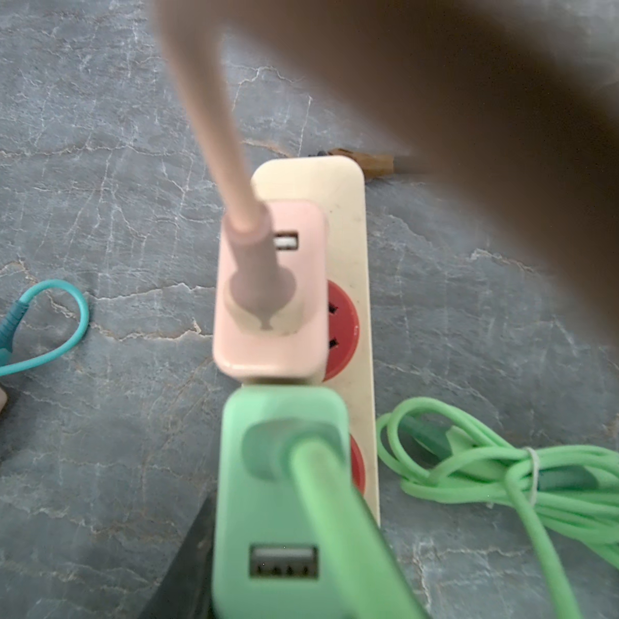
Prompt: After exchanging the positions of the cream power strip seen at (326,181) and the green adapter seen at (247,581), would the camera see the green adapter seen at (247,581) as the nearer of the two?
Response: no

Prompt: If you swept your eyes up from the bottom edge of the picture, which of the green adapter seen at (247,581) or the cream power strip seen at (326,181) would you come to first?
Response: the green adapter

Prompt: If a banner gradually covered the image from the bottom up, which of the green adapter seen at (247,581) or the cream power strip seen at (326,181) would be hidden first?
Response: the green adapter

